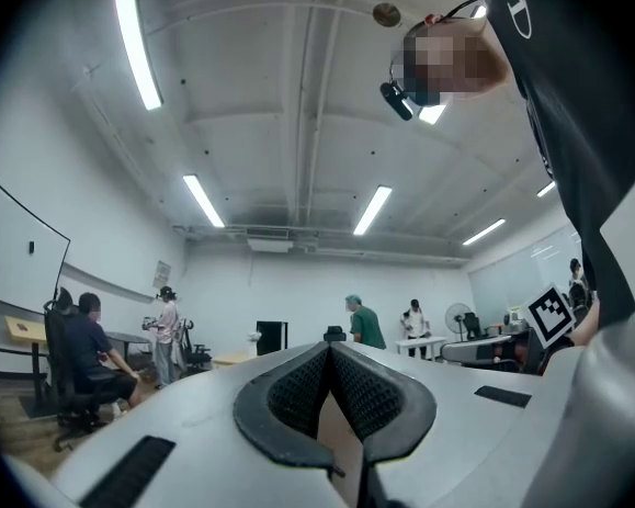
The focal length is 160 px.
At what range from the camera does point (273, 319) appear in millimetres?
3533

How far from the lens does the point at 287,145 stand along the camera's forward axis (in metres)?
2.18

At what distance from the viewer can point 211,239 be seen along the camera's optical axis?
4156 mm

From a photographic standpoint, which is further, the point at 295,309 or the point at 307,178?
the point at 295,309

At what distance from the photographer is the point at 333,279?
159.61 inches

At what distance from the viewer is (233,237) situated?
405.6 centimetres

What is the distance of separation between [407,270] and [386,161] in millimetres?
3066

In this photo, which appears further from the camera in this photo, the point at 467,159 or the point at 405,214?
the point at 405,214

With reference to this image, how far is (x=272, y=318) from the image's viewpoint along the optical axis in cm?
354.1

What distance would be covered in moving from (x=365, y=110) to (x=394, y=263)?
3753 mm

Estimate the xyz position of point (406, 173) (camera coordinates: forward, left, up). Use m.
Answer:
(2.817, -1.703, 1.578)

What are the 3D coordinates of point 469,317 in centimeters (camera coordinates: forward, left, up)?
(328.8, -410.4, -169.1)

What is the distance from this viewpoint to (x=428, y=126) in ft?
6.19

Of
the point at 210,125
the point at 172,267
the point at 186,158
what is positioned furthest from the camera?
the point at 172,267

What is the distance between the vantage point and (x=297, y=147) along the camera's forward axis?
2187 mm

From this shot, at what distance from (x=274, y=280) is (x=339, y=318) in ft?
5.86

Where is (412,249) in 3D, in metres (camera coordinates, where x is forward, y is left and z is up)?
(4.452, -2.798, 0.149)

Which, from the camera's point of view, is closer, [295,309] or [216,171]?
[216,171]

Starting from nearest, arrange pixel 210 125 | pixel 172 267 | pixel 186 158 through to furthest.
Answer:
pixel 210 125 → pixel 186 158 → pixel 172 267

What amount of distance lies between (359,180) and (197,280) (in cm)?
439.5

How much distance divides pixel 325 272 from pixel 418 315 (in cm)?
247.1

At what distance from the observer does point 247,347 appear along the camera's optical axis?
3.22 metres

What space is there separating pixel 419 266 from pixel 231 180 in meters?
5.23
